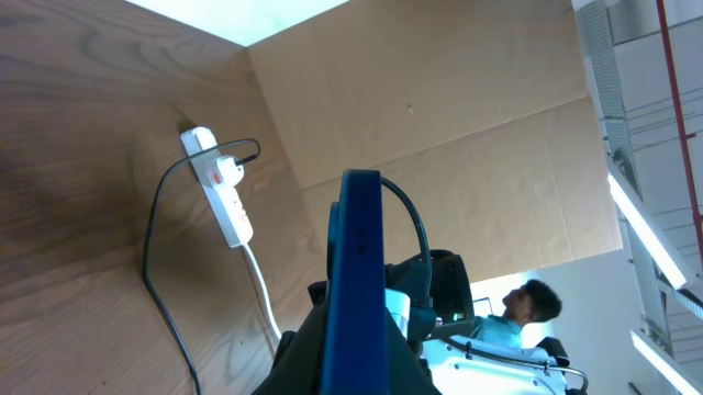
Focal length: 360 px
Seen from the camera, the surface at <669, 102> lies at a depth of 290 cm.
Out of the surface at <676, 195> and the surface at <177, 116>, the one further from the camera is the surface at <676, 195>.
The surface at <669, 102> and the surface at <444, 273> sit about 372 cm from each other.
The camera depth at the surface at <683, 162> is 300 cm.
Comparing how far the surface at <444, 273> and the surface at <405, 133> are from the camera, the farther is the surface at <405, 133>.
The surface at <66, 280> and the surface at <177, 116> are 32 cm apart.
